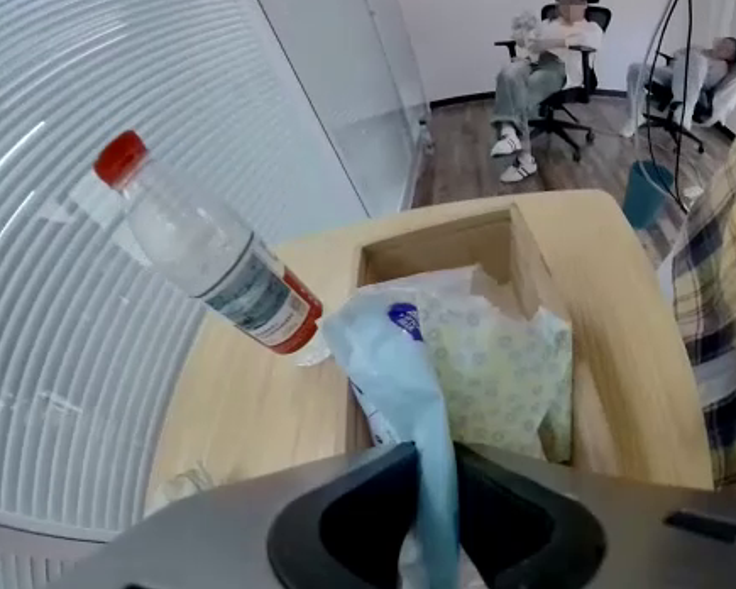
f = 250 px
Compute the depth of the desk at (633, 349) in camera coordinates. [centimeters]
I'd estimate 12.1 cm.
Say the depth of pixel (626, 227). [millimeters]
It's 174 mm away.
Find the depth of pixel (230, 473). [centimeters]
21.2 cm or so.
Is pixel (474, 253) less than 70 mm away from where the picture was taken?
no
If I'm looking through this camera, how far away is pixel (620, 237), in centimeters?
Somewhere near 17.3 cm.
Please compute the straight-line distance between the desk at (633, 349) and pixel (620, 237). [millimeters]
Close to 124 mm.
